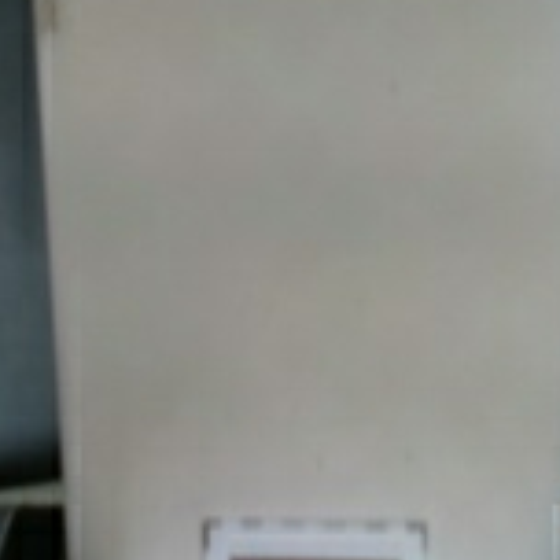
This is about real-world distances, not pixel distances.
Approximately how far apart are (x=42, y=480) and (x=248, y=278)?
243 mm

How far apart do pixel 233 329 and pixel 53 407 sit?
0.227 m

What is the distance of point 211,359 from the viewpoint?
0.228 ft

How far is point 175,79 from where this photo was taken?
6.5cm

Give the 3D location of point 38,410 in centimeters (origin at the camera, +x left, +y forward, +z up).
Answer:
(11.2, 27.1, -3.4)

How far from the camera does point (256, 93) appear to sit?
6.5cm

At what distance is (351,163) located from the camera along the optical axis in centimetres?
6.6

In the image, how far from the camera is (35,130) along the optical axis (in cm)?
24.5

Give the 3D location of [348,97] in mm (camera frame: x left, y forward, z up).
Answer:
(-8, 65, 12)

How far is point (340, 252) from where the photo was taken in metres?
0.068

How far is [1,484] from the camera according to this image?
27.7cm

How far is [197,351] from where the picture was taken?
0.227ft

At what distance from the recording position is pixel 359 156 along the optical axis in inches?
2.61

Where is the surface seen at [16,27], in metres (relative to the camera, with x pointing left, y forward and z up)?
(0.109, 0.236, 0.059)
